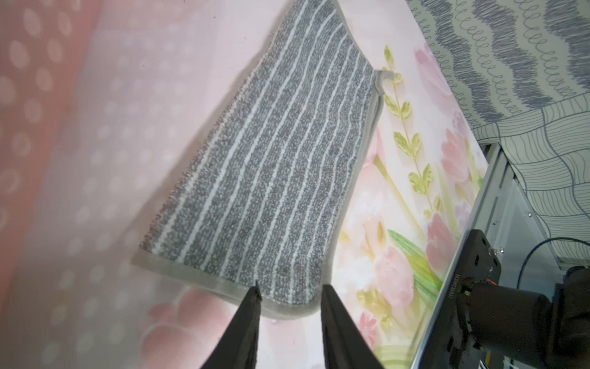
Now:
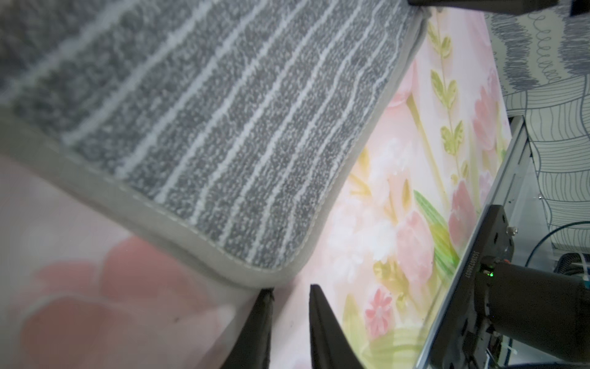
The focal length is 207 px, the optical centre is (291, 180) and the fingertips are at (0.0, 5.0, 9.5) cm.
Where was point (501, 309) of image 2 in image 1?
[479, 325]
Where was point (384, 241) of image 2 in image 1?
[365, 273]
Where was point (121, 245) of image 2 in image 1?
[188, 292]
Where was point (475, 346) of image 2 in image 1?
[459, 360]
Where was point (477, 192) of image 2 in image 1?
[454, 221]
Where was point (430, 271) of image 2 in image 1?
[412, 295]
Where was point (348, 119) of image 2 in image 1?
[332, 196]
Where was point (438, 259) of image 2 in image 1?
[419, 284]
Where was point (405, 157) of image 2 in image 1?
[376, 205]
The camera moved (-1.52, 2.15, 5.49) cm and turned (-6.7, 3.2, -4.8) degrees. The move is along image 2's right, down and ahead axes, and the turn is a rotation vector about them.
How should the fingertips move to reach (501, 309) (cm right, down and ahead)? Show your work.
Match in image 1: (479, 325)
Lens distortion: small
Corrected for the turn = (479, 325) rotated by (6.7, -3.2, 4.8) degrees = (437, 299)
Shift in x = 437 - 501 = -64 px
Pixels from centre = 437 - 291 = 146 px
Depth = (focal length * move right - pixels from centre * move ahead) / shift = (207 * (-1.52) - 146 * 5.49) / (-64) = (-314.64 - 801.54) / (-64) = -1116.18 / (-64) = 17.4 cm
Right of the camera ≈ 17.7 cm
Down from the camera ≈ 10.1 cm
From the fingertips = (right, down, depth) - fingertips = (17.7, 10.1, 17.4) - (0.0, 5.0, 9.5) = (17.7, 5.1, 7.9) cm
Between the fingers? no
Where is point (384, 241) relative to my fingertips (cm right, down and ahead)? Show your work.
Match in image 1: (365, 273)
Lens distortion: small
Corrected for the turn = (365, 273) rotated by (6.7, -3.2, 4.8) degrees = (343, 249)
Shift in x = 343 - 384 = -41 px
Pixels from centre = 343 - 291 = 52 px
Depth = (focal length * move right - pixels from centre * move ahead) / shift = (207 * (-1.52) - 52 * 5.49) / (-41) = (-314.64 - 285.48) / (-41) = -600.12 / (-41) = 14.6 cm
Right of the camera ≈ 6.6 cm
Down from the camera ≈ 4.0 cm
From the fingertips = (right, down, depth) - fingertips = (6.6, 4.0, 14.6) - (0.0, 5.0, 9.5) = (6.6, -1.0, 5.1) cm
Between the fingers? no
